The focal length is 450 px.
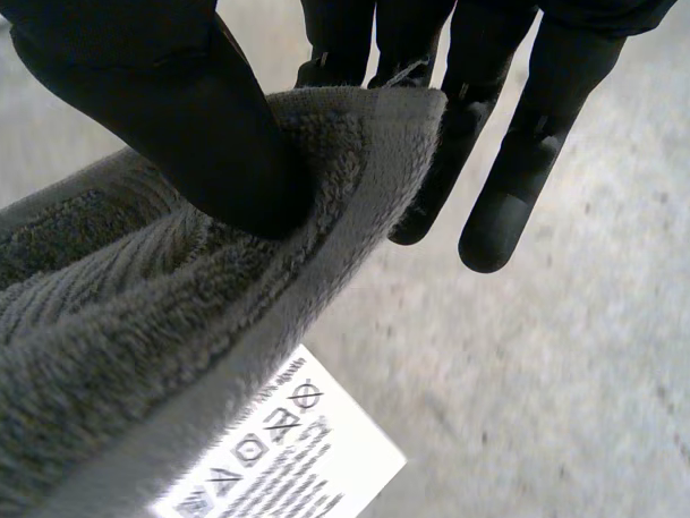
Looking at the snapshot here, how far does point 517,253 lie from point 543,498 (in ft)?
1.05

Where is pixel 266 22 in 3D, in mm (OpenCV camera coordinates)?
(-138, -418, 783)

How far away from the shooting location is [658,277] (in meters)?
0.66

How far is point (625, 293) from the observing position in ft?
2.11

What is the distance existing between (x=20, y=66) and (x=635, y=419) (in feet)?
3.46

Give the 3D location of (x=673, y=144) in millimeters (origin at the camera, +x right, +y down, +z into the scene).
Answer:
(552, -192, 738)

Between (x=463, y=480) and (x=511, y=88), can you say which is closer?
(x=463, y=480)

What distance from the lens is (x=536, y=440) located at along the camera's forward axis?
568mm

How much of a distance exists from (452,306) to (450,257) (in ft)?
0.23

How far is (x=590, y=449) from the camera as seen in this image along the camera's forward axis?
56.9cm

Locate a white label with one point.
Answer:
[283,465]

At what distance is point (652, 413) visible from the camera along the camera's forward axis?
1.936 feet

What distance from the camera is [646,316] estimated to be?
634 mm

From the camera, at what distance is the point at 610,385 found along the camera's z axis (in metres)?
0.60

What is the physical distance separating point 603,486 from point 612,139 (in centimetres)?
52.8

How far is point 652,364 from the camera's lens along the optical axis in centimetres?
61.1
